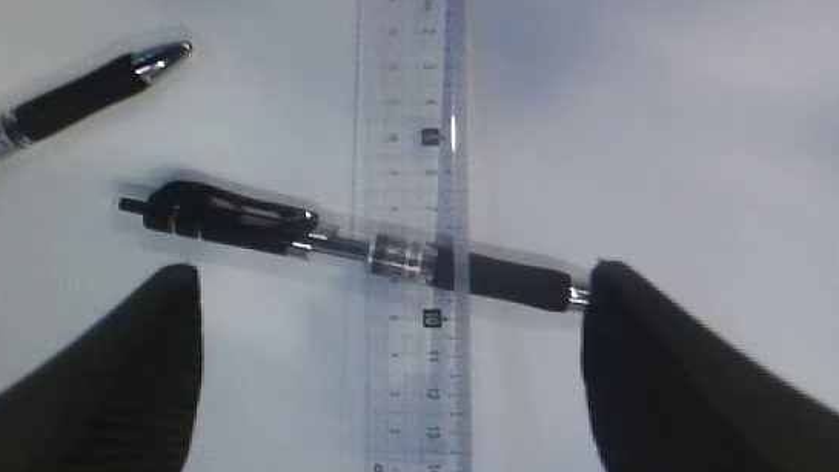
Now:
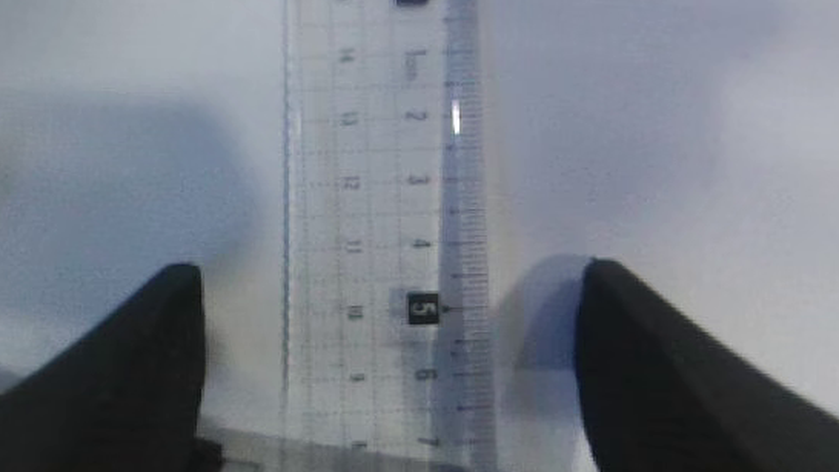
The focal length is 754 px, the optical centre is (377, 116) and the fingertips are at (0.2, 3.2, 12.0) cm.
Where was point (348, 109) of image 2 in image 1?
[392, 27]
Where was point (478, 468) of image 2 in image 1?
[458, 226]
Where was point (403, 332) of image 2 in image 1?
[419, 149]
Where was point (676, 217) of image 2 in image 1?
[567, 93]
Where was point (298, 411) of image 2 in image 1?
[361, 195]
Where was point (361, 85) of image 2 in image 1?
[400, 13]
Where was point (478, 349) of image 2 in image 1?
[460, 159]
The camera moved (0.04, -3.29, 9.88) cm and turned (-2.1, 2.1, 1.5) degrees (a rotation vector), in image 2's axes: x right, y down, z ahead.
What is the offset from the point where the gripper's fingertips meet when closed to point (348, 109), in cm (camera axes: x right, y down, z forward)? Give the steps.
Match in image 1: (392, 27)
Lens distortion: small
With the camera's turn undone = (392, 27) rotated by (2.1, -2.1, -1.5) degrees = (362, -1)
Disparity in y = -1 - 109 = -110 px
Pixels from centre = -1 - 116 = -117 px
Depth = (focal length * move down - pixels from centre * move ahead) / disparity = (754 * (-3.29) - (-117) * 9.88) / (-110) = (-2480.66 - (-1155.96)) / (-110) = -1324.7 / (-110) = 12.0 cm
Right of the camera = (x - centre x) * depth / focal length = (348 - 377) * 12.0 / 754 = -0.5 cm
Down from the camera = (y - centre y) * depth / focal length = (109 - 116) * 12.0 / 754 = -0.1 cm
From the fingertips = (right, down, depth) - fingertips = (-0.5, -0.1, 12.0) - (0.2, 3.2, 12.0) = (-0.7, -3.3, 0.0) cm
Would closing now pinch that exact spot? no
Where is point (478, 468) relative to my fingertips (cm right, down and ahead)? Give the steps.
Match in image 1: (458, 226)
Lens distortion: small
With the camera's turn undone = (458, 226) rotated by (2.1, -2.1, -1.5) degrees = (432, 196)
Disparity in y = 196 - 468 = -272 px
Pixels from centre = 196 - 116 = 80 px
Depth = (focal length * move down - pixels from centre * move ahead) / disparity = (754 * (-3.29) - 80 * 9.88) / (-272) = (-2480.66 - 790.4) / (-272) = -3271.06 / (-272) = 12.0 cm
Right of the camera = (x - centre x) * depth / focal length = (478 - 377) * 12.0 / 754 = 1.6 cm
Down from the camera = (y - centre y) * depth / focal length = (468 - 116) * 12.0 / 754 = 5.6 cm
From the fingertips = (right, down, depth) - fingertips = (1.6, 5.6, 12.0) - (0.2, 3.2, 12.0) = (1.4, 2.4, 0.0) cm
Would closing now pinch that exact spot? no
